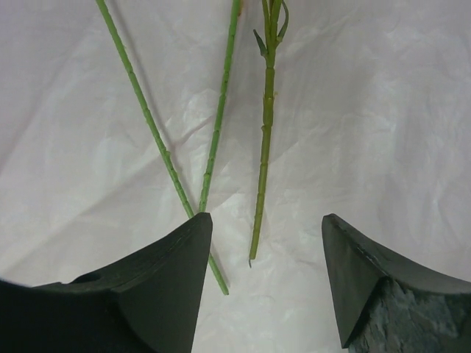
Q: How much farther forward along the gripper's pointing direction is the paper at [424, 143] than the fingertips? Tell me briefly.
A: Still 9cm.
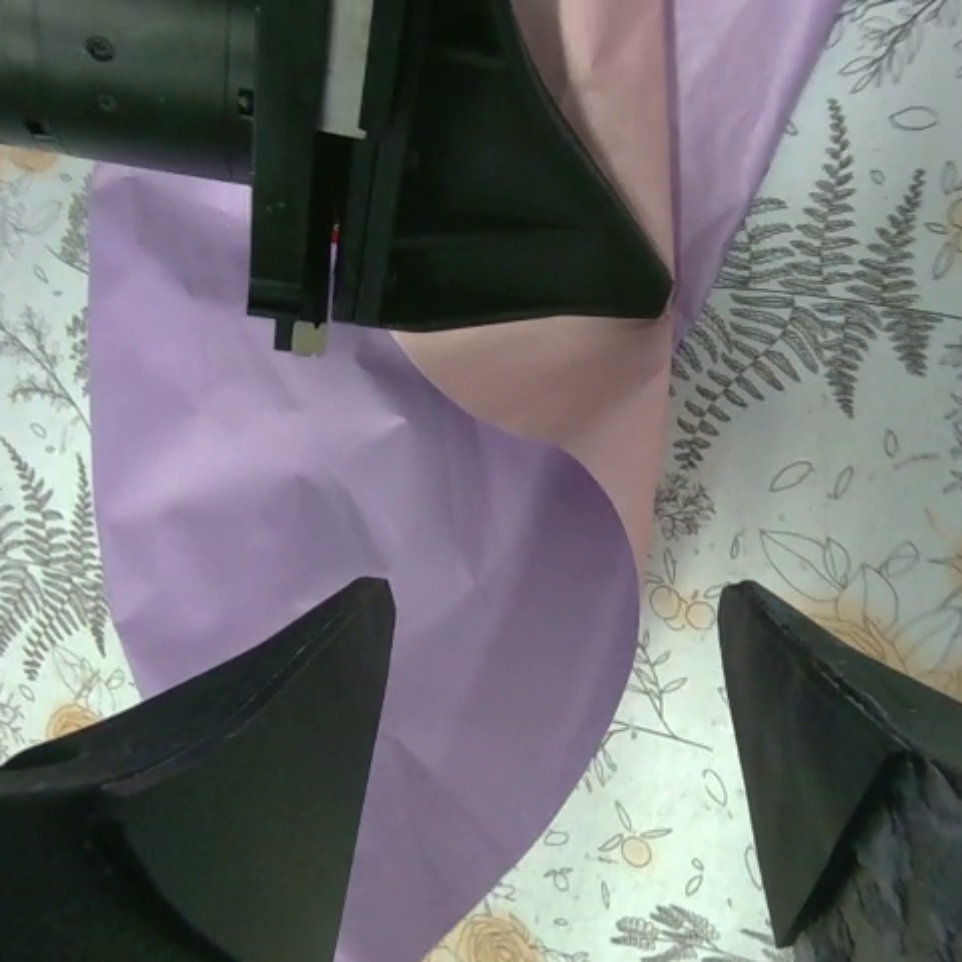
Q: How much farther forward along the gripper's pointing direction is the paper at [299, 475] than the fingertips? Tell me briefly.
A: Still 7cm.
